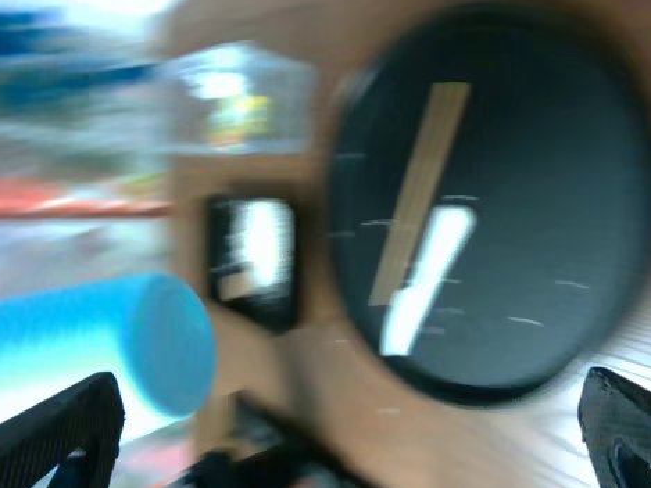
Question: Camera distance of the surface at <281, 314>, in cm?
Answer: 66.5 centimetres.

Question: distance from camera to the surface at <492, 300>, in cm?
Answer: 38.8 centimetres.

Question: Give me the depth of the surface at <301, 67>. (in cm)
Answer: 57.9 centimetres.

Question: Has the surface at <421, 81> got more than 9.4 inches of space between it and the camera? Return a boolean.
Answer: True

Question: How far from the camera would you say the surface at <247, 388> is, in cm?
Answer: 78.1 centimetres.

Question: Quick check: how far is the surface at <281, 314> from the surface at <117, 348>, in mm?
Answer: 518 millimetres.

